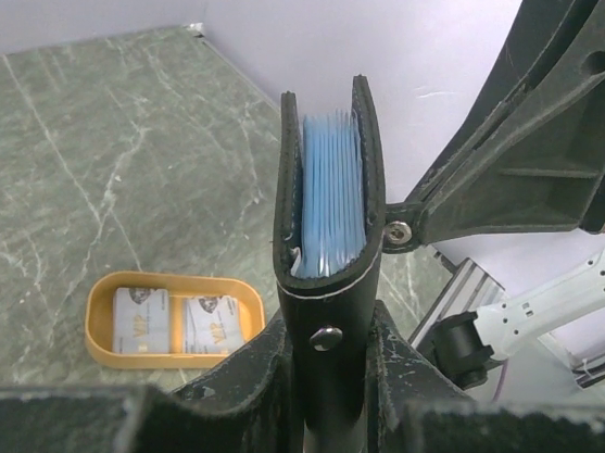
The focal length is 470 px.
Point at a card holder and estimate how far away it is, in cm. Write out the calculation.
Position in the image: (326, 300)
Edge pixels: (275, 272), (377, 279)
Size in the image = √((377 - 275)² + (279 - 272)²) = 102 px
True size ≈ 2.0 cm
Depth = focal length × true size / size in the image = 470 × 2.0 / 102 = 9.2 cm
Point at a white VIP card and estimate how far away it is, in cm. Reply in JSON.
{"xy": [140, 304], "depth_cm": 53.3}
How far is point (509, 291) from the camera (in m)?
0.894
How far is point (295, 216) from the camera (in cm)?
9.5
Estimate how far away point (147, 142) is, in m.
0.693
